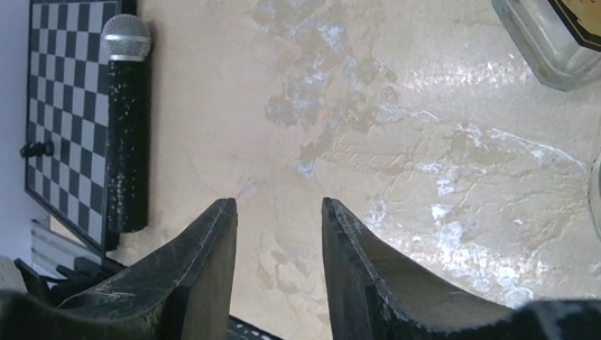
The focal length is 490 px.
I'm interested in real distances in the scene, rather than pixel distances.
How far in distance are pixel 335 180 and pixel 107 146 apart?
0.323m

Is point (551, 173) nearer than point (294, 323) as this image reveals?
Yes

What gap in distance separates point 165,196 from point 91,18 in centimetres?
24.7

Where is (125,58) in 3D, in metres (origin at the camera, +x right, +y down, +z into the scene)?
(-0.182, -0.115, 0.491)

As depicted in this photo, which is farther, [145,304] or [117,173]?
[117,173]

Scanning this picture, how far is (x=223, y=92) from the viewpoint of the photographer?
43.8 centimetres

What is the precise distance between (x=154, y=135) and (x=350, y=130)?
0.877ft

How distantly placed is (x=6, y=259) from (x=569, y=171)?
496 millimetres

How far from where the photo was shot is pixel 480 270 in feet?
0.935

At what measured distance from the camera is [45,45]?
2.253 feet

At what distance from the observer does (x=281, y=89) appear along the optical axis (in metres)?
0.387

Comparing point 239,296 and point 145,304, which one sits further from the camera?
point 239,296

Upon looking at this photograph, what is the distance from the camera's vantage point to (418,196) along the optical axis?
0.309 metres

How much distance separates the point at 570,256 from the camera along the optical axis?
0.252m

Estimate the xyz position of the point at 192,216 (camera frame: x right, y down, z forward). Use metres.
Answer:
(-0.108, 0.045, 0.484)

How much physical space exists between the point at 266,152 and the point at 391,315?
0.338 meters

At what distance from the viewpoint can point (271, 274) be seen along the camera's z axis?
40.6 cm

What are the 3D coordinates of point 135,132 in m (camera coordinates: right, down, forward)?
(-0.177, -0.040, 0.512)

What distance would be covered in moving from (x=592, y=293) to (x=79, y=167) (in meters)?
0.572

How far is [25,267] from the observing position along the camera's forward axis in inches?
20.07

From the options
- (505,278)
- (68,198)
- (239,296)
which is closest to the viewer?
(505,278)

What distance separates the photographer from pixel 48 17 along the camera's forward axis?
0.672 metres

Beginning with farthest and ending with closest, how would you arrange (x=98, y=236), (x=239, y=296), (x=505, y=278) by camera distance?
(x=98, y=236), (x=239, y=296), (x=505, y=278)
